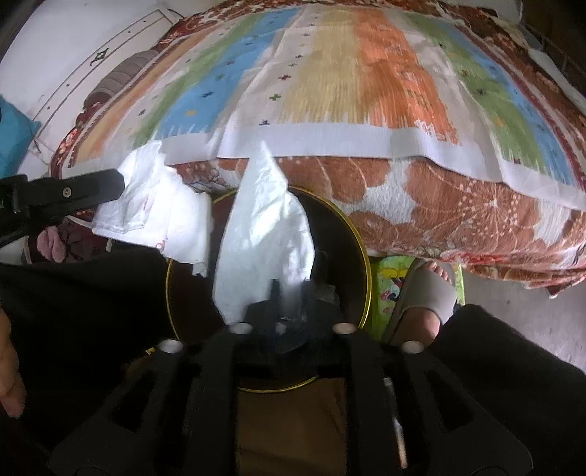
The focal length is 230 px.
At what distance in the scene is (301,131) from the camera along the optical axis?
9.02 inches

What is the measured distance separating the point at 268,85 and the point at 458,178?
28.1cm

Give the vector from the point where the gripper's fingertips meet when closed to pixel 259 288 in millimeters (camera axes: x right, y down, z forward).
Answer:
(-20, -3, 2)

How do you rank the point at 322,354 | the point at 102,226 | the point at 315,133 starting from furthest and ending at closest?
1. the point at 315,133
2. the point at 102,226
3. the point at 322,354

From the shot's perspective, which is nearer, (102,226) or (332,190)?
(102,226)

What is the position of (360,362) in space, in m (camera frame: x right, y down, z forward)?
(0.023, 0.043, 0.062)

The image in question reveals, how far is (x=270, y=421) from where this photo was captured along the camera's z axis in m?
0.210

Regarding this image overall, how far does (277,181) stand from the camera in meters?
0.145

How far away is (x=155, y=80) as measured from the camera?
0.456 metres

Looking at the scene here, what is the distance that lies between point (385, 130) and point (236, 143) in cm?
17.1

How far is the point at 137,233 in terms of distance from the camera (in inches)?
4.01

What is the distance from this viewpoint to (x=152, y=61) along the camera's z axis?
62.9 cm

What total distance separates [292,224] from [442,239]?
0.226m

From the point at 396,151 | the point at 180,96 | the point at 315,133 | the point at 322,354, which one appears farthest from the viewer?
the point at 180,96

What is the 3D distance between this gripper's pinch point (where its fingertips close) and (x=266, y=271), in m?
0.020

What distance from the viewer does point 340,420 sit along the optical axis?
219 mm

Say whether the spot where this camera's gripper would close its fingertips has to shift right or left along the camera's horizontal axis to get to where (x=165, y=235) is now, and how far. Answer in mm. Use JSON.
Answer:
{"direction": "left", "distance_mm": 75}

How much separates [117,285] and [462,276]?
0.706 meters

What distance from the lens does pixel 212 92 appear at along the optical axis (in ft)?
1.042

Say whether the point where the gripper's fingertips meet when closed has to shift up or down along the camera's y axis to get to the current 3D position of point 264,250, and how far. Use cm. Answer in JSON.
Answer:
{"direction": "up", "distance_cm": 2.5}

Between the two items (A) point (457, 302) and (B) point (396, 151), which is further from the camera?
(A) point (457, 302)

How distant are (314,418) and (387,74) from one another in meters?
0.495

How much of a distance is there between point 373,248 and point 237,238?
25.1cm

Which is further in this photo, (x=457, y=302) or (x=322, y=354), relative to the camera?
(x=457, y=302)

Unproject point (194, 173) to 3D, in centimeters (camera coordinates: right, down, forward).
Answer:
(-13.3, -8.1, 28.4)

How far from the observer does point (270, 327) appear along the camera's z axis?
0.084m

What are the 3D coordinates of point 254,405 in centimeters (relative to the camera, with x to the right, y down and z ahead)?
(-4.8, 22.8, 22.8)
